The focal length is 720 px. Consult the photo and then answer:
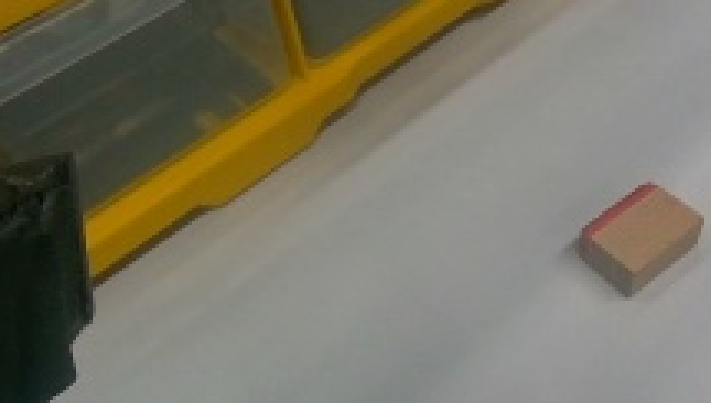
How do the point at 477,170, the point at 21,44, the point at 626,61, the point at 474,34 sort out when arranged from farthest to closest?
the point at 474,34, the point at 626,61, the point at 477,170, the point at 21,44

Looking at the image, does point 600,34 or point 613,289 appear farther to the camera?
point 600,34

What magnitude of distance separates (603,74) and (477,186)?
0.085 m

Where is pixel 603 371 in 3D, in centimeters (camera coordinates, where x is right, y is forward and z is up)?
(7.9, 23.0, -5.4)

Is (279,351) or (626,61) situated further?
(626,61)

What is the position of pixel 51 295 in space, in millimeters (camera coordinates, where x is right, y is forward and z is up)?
(-33, 79, -10)

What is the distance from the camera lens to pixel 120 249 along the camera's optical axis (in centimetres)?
27.6

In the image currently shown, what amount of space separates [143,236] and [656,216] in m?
0.189

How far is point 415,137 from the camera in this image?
30.9 centimetres

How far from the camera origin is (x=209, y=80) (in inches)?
10.75

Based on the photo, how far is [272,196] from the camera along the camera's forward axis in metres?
0.301

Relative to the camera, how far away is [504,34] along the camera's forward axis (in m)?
0.344

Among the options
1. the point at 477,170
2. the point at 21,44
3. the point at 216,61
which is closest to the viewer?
the point at 21,44

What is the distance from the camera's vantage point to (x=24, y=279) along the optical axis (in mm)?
74

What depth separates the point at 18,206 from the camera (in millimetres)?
76

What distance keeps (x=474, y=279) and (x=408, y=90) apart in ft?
0.350

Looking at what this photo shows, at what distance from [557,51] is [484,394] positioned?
0.570 feet

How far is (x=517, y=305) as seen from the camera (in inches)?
9.85

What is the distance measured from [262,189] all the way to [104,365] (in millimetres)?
91

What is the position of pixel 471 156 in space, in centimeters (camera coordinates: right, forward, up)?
(4.8, 29.7, 1.9)

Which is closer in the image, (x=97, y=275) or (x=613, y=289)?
(x=613, y=289)

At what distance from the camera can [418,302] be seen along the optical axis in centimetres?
25.8

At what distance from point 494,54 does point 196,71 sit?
5.68 inches
